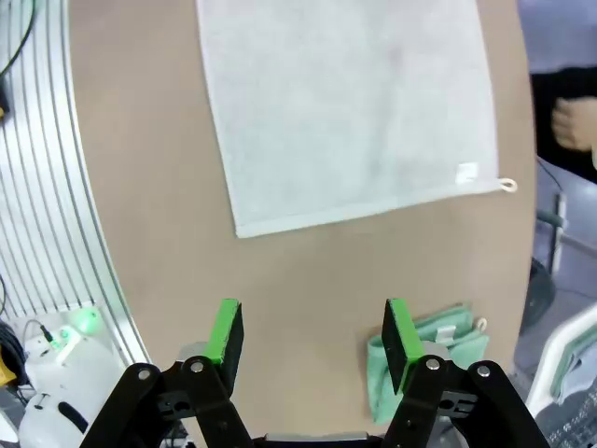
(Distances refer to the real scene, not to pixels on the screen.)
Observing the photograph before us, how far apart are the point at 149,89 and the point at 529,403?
38.99 inches

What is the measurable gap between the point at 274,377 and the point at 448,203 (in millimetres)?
332

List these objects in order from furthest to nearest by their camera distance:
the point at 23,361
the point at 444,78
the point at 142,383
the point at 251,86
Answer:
the point at 23,361, the point at 444,78, the point at 251,86, the point at 142,383

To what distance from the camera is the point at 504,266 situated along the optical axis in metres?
0.458

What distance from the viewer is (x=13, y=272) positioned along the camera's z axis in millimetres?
469

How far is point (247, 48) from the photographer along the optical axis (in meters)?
0.320

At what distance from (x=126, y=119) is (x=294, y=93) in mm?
185

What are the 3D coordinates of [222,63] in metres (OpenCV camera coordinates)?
(-0.082, -0.176, 0.321)

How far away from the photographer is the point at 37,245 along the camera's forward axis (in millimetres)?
466

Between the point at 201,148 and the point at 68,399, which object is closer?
the point at 201,148

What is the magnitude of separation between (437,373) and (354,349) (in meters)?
0.379

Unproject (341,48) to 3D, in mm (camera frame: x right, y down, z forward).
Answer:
(46, -201, 334)

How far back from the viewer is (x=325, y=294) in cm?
41.5

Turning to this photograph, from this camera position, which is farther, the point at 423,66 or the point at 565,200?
the point at 565,200

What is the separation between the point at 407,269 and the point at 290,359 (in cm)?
19.7

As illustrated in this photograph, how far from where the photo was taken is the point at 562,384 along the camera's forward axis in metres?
0.561

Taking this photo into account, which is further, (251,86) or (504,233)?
(504,233)

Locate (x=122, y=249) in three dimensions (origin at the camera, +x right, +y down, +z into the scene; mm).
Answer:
(-207, 22, 358)

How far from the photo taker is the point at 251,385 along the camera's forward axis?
0.440 metres

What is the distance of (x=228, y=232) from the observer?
37.4cm

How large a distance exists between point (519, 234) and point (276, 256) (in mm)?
371

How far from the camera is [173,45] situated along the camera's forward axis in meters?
0.305

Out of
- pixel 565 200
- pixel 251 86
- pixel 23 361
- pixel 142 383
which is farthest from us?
pixel 565 200
